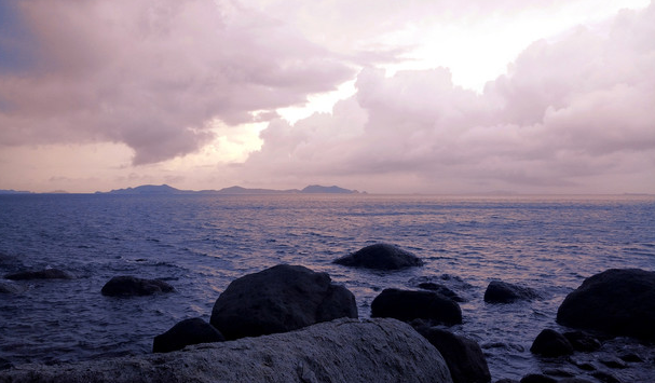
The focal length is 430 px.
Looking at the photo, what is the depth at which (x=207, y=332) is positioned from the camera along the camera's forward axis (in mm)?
9683

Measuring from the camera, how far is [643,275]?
13.2m

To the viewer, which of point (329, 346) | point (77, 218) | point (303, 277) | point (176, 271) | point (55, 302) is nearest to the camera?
point (329, 346)

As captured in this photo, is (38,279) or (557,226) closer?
(38,279)

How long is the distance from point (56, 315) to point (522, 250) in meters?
30.6

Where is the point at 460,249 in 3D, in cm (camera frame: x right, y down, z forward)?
(1052, 463, 3377)

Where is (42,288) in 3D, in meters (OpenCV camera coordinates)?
(-12.11, 4.13, 18.06)

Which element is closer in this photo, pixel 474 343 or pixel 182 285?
pixel 474 343

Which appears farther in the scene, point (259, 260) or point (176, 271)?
point (259, 260)

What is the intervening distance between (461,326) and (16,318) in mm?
14220

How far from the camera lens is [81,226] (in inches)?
2186

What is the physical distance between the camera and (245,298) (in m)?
10.9

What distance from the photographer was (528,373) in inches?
367

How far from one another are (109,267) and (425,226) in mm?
43138

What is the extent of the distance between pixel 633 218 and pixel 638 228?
25206 millimetres

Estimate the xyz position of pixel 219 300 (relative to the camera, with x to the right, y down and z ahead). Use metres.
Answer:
(-2.88, 2.91, 11.33)

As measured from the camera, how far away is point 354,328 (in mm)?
6849

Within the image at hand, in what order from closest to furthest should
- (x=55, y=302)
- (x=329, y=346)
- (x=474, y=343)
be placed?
(x=329, y=346) → (x=474, y=343) → (x=55, y=302)

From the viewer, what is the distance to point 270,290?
436 inches

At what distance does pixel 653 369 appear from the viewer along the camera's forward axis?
32.7 ft

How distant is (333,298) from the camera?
457 inches

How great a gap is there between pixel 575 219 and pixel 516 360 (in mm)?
71832

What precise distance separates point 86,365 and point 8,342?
925 cm
